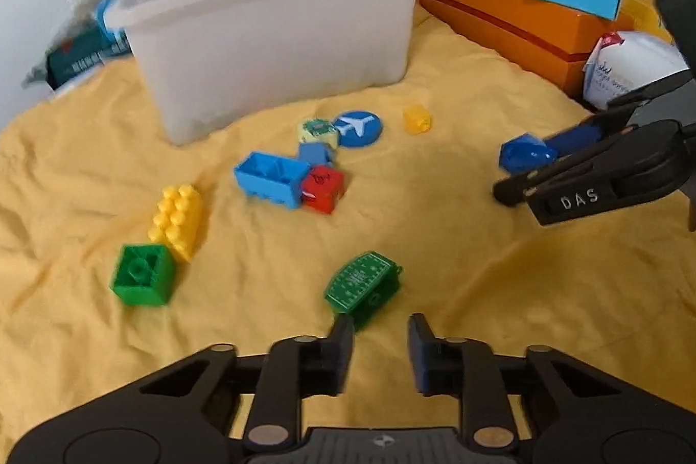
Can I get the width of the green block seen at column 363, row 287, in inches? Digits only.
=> 1.5
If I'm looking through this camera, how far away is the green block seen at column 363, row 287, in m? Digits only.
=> 0.175
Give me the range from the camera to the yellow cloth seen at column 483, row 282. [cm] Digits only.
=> 19.6
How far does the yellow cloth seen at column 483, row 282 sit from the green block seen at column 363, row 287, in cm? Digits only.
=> 6.6
